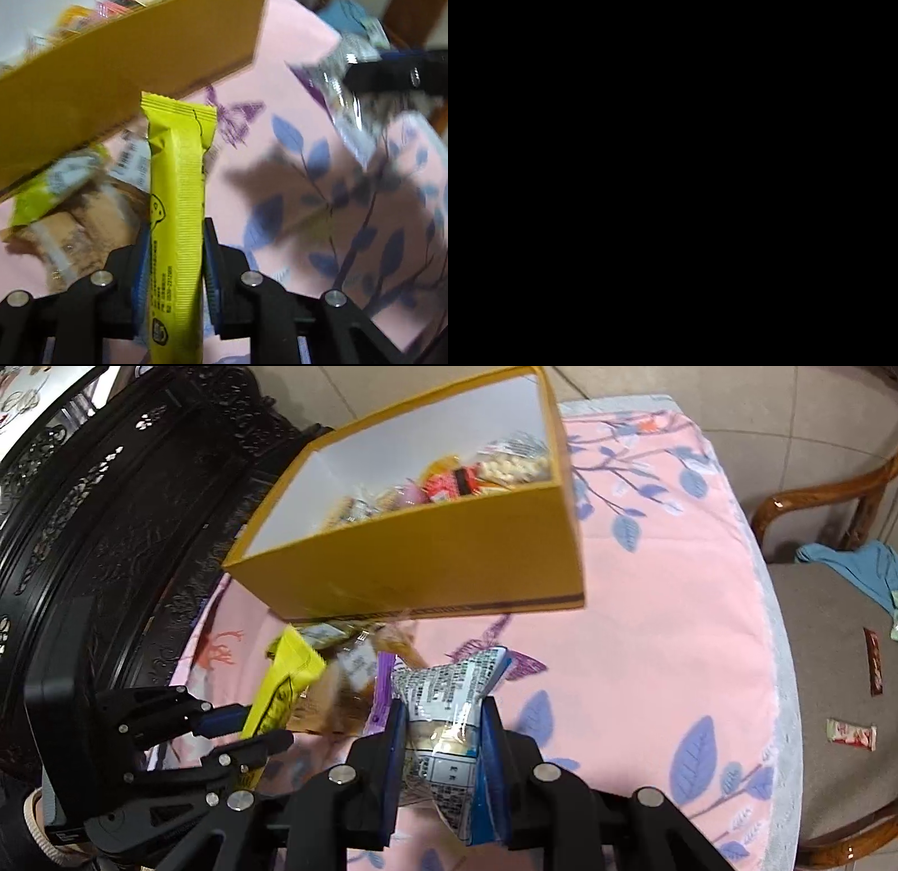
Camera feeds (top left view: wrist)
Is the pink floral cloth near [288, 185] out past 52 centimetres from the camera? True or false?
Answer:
false
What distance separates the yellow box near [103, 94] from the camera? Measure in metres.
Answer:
0.190 metres
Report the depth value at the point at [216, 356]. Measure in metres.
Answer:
0.184 metres
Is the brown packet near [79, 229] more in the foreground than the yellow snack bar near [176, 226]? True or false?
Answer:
false
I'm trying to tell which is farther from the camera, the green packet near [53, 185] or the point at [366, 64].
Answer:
the green packet near [53, 185]
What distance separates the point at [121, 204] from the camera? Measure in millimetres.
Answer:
195 millimetres
